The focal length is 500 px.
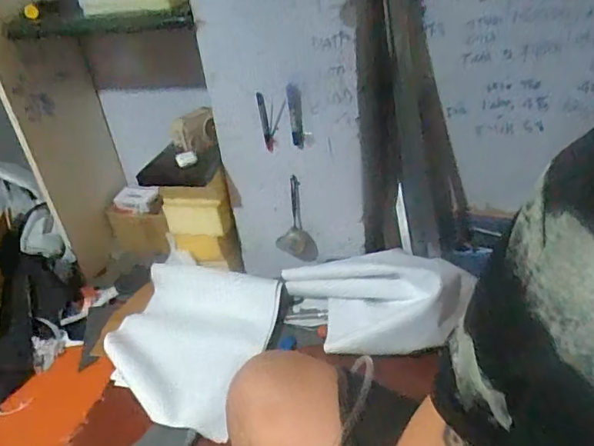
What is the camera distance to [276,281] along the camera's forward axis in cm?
121.0

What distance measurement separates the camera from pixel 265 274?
1.27 metres

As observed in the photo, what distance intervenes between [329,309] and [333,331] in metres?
0.06

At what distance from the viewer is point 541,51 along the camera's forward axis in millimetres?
1204

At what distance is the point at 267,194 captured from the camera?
1.21 metres

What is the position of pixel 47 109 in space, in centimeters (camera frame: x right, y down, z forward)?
(-58.6, -26.6, 118.1)

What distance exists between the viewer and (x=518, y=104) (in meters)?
1.26

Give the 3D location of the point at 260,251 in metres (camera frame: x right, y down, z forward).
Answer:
(-0.092, 0.070, 1.260)

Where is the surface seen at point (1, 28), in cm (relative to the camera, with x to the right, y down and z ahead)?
(-59.0, -38.9, 100.4)

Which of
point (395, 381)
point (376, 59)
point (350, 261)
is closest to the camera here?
point (395, 381)

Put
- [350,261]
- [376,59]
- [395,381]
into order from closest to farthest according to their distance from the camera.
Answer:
1. [395,381]
2. [350,261]
3. [376,59]

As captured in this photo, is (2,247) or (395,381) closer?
(395,381)

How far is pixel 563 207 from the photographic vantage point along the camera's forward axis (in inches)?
11.69

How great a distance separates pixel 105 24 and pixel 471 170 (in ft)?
3.06

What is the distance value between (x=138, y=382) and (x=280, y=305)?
35.7cm

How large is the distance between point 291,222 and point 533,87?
0.68 meters

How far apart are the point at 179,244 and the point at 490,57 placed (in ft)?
2.98

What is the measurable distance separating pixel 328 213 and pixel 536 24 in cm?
66.5

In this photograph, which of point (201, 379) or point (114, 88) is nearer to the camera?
point (201, 379)

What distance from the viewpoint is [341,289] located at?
113.5 cm

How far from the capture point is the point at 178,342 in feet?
3.61

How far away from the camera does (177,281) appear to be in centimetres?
120.9

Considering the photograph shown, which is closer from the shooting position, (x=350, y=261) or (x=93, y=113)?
(x=350, y=261)
